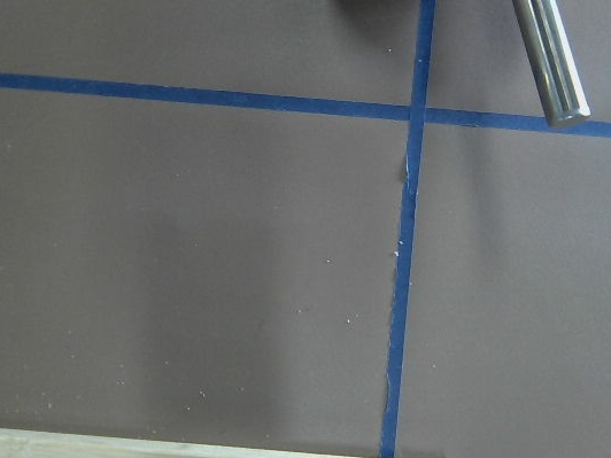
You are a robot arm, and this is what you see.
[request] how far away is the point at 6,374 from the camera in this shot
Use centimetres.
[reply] ~37.5 cm
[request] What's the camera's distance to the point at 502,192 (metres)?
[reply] ~0.353 m
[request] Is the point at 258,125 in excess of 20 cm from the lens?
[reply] Yes
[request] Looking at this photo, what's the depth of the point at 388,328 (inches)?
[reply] ~14.1 in
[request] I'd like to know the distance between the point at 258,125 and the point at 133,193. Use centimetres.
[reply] ~9.7 cm
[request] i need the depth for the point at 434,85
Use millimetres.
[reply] ~353 mm
